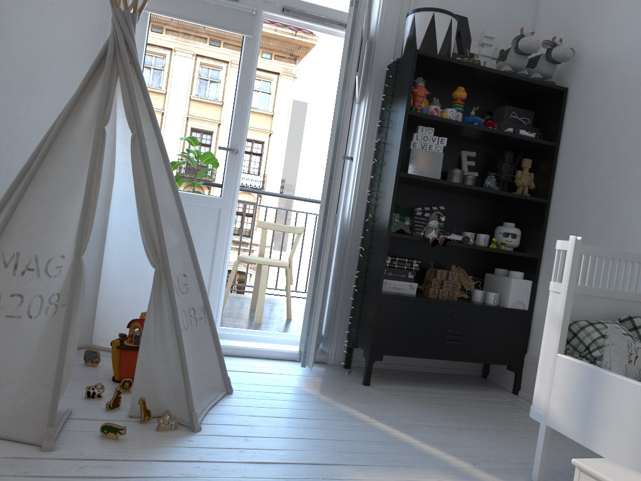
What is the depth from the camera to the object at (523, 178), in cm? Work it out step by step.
Opposite edges: (523, 158), (525, 195)
True size parallel to the image plane ~ 20.6 cm
Size in pixels = sqrt((525 - 523)**2 + (195 - 158)**2) = 37 px
Focal length ~ 560 px
Depth = focal length * true size / size in pixels = 560 * 20.6 / 37 = 311.8 cm
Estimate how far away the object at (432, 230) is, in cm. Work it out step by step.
Opposite edges: (434, 211), (434, 246)
True size parallel to the image plane ~ 18.0 cm
Size in pixels = 246 - 211 = 35 px
Depth = focal length * true size / size in pixels = 560 * 18.0 / 35 = 288.0 cm
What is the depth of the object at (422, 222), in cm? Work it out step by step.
Opposite edges: (412, 222), (444, 222)
True size parallel to the image plane ~ 17.9 cm
Size in pixels = 444 - 412 = 32 px
Depth = focal length * true size / size in pixels = 560 * 17.9 / 32 = 313.2 cm
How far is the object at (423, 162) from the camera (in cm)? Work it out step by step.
Opposite edges: (408, 161), (442, 167)
True size parallel to the image plane ~ 17.4 cm
Size in pixels = sqrt((442 - 408)**2 + (167 - 161)**2) = 35 px
Depth = focal length * true size / size in pixels = 560 * 17.4 / 35 = 278.4 cm
